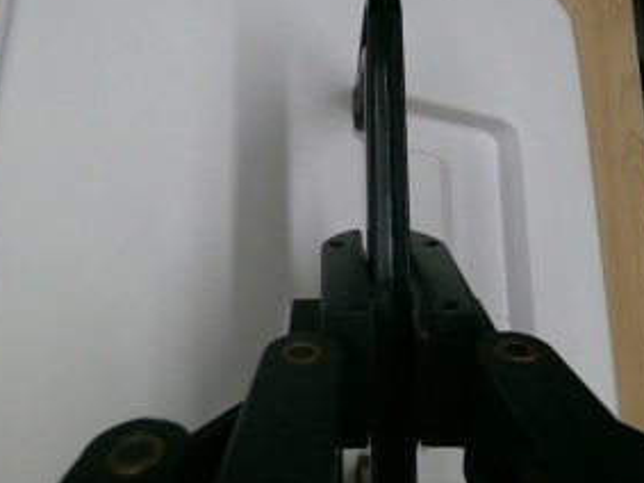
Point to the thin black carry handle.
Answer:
[387, 135]

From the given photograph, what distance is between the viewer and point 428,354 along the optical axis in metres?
0.078

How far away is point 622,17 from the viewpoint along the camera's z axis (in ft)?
1.325

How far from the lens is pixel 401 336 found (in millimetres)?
88

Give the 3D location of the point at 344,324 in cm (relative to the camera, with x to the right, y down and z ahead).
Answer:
(0.4, 1.3, 7.9)

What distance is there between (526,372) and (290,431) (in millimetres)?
33

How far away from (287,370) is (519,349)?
35mm

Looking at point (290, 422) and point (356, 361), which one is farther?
point (356, 361)

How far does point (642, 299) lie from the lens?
0.371 metres

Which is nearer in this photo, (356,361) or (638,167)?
(356,361)

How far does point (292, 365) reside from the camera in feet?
0.230

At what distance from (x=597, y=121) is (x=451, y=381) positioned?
0.377 m

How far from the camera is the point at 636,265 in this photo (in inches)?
14.71

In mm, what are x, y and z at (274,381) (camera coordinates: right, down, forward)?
(-6, 19, 67)

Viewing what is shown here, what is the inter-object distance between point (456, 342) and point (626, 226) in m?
0.370

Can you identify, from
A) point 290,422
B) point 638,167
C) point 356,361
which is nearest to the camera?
point 290,422

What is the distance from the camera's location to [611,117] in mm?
385

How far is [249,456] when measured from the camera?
55 mm
